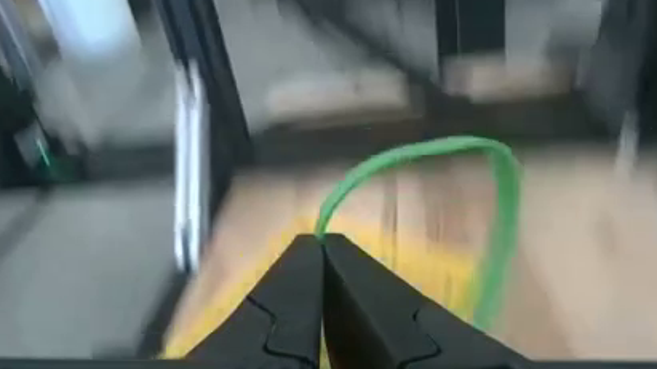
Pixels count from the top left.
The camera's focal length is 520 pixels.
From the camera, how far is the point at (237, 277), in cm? 35.7 cm.
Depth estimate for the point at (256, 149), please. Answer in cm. 47.6 cm.
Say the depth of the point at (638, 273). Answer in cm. 31.1 cm.
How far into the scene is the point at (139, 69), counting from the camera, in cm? 329.0 cm.
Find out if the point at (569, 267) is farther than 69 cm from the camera No.
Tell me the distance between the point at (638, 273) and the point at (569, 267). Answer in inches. 1.3 in.
